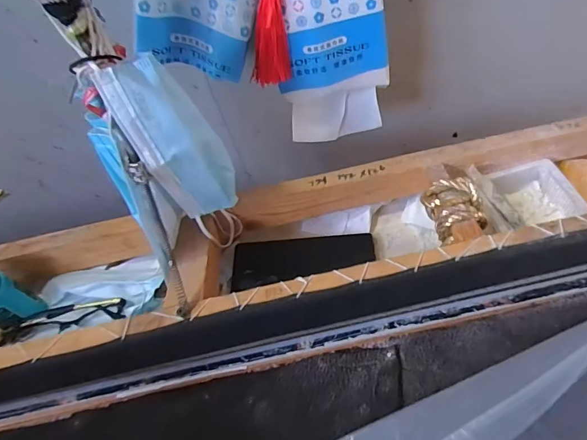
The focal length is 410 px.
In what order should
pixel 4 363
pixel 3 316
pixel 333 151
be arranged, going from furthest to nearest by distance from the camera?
1. pixel 333 151
2. pixel 3 316
3. pixel 4 363

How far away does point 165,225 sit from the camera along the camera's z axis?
1.337ft

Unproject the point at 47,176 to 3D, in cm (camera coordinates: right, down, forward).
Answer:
(-36.0, -6.5, 65.3)

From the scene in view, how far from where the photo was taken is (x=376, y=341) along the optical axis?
1.321 ft

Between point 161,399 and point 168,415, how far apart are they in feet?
0.055

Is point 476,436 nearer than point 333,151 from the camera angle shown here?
Yes

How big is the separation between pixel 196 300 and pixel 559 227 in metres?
0.335

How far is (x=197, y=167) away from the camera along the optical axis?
0.371 m

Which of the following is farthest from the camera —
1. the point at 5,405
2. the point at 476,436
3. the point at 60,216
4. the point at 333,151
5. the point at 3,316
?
the point at 333,151

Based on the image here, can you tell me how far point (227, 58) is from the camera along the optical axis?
417mm

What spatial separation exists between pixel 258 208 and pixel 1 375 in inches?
10.68

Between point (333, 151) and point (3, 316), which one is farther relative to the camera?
point (333, 151)

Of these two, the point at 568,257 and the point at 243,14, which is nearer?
the point at 568,257

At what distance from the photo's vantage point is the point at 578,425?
31.8 cm

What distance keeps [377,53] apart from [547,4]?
30.5 cm

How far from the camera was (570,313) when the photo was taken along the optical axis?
0.380 m

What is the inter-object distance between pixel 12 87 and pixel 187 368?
1.182ft

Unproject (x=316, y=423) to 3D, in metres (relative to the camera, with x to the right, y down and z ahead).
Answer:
(0.022, 0.184, 0.375)

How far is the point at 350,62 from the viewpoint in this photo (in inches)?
16.77

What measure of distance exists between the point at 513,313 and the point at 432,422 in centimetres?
14.0

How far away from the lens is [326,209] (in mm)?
486

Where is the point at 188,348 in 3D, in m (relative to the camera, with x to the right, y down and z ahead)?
(-0.093, 0.116, 0.387)

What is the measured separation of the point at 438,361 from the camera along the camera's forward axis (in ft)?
1.260
